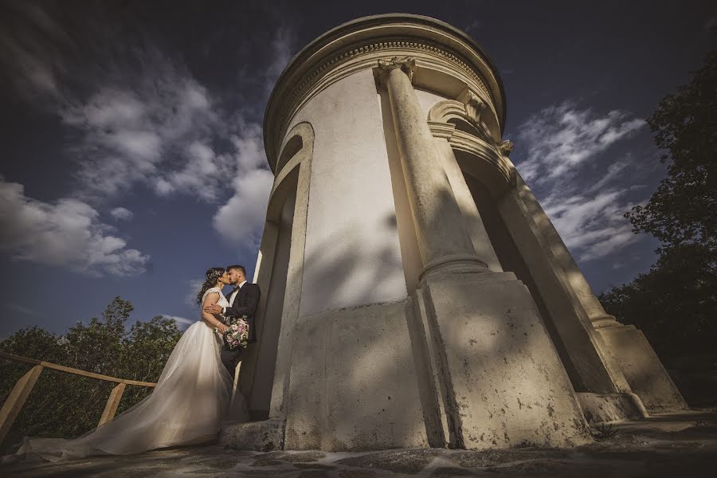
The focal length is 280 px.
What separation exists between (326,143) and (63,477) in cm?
435

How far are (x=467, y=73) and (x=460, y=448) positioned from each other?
23.1ft

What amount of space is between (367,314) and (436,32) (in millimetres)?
6065

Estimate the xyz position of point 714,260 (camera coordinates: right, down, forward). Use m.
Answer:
(15.91, 0.94, 12.61)

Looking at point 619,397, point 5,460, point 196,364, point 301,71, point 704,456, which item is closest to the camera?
point 704,456

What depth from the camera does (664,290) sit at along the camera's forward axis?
21.2 metres

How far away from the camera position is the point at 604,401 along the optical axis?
9.19 ft

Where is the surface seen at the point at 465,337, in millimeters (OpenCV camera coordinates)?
(788, 724, 2074)

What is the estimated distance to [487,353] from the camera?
78.8 inches

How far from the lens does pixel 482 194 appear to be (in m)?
6.48

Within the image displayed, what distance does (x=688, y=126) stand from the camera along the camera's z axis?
29.6 feet

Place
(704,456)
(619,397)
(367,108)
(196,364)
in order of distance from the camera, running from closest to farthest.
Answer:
(704,456) → (619,397) → (196,364) → (367,108)

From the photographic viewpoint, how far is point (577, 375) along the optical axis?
423 centimetres

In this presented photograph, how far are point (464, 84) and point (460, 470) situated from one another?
6407 millimetres

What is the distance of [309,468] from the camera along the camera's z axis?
1.71 metres

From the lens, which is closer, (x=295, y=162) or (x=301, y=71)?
(x=295, y=162)

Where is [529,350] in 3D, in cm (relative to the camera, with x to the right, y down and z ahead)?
(121, 79, 200)

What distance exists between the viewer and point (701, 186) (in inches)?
348

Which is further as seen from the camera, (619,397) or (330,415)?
(619,397)

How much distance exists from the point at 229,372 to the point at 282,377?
1601 millimetres

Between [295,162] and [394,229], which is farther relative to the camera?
[295,162]

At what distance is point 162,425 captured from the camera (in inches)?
120

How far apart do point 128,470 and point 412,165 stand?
142 inches
